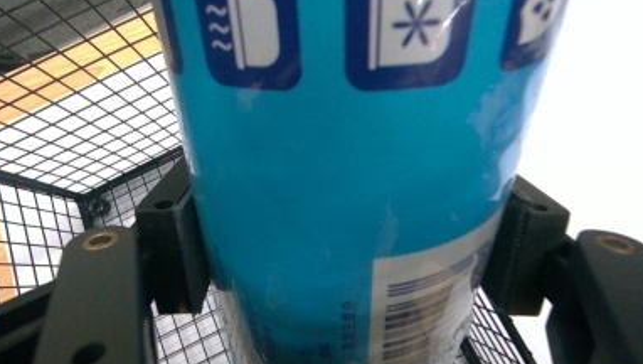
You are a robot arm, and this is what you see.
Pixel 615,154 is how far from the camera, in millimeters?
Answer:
approx. 251 mm
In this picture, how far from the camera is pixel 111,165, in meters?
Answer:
approx. 0.259 m
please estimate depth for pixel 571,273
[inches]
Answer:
approx. 2.8 in
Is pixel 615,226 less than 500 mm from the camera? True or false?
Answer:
true
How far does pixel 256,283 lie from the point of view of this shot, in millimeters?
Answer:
approx. 68 mm
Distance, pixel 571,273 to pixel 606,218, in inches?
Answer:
approx. 8.6 in
